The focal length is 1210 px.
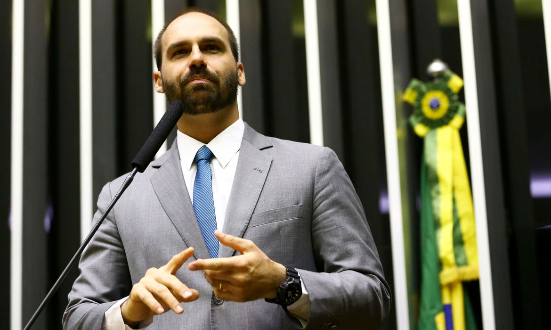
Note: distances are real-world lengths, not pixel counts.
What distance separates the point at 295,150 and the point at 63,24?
2796 millimetres

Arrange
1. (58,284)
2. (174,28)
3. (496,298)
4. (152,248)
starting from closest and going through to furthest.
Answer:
(58,284)
(152,248)
(174,28)
(496,298)

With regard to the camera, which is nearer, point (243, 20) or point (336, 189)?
point (336, 189)

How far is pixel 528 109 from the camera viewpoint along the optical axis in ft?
17.5

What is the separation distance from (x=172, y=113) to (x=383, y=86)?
9.08 ft

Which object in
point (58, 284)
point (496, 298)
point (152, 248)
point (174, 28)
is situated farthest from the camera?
point (496, 298)

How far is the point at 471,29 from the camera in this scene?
220 inches

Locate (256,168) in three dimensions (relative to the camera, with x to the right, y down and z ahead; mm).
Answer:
(-53, 9, 3377)

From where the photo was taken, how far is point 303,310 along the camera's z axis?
9.11 ft

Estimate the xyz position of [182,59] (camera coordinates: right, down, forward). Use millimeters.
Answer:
(-286, -326, 3729)

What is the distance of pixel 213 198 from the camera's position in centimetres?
331

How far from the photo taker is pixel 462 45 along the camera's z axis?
5.59 m

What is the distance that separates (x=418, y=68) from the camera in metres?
5.65

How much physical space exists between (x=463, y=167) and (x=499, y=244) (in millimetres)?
384

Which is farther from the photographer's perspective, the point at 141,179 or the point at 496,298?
the point at 496,298

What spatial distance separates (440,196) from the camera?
5.38 m

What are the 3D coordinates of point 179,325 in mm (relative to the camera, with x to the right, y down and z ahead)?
(-244, 408, 3078)

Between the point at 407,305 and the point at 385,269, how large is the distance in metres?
0.19

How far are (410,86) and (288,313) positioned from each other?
9.42 feet

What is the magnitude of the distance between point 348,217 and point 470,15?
2.65m

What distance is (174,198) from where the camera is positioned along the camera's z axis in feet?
10.9

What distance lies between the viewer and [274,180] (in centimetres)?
333
